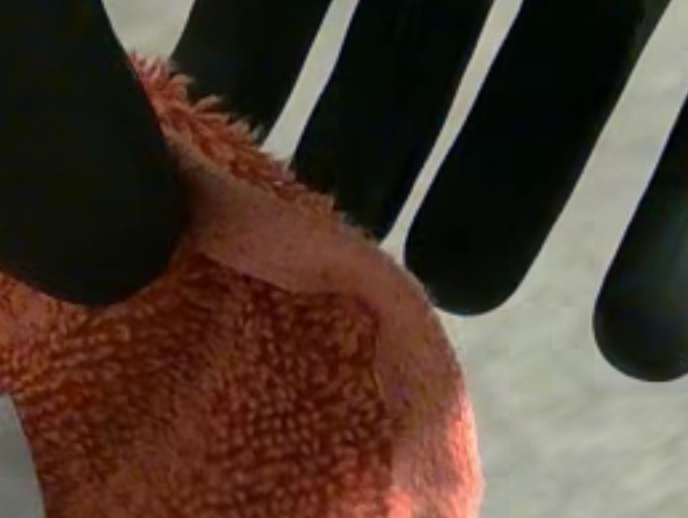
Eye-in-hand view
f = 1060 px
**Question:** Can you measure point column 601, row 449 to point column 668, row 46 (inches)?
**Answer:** 9.4 in

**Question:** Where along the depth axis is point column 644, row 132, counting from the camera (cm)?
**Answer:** 61.9 cm

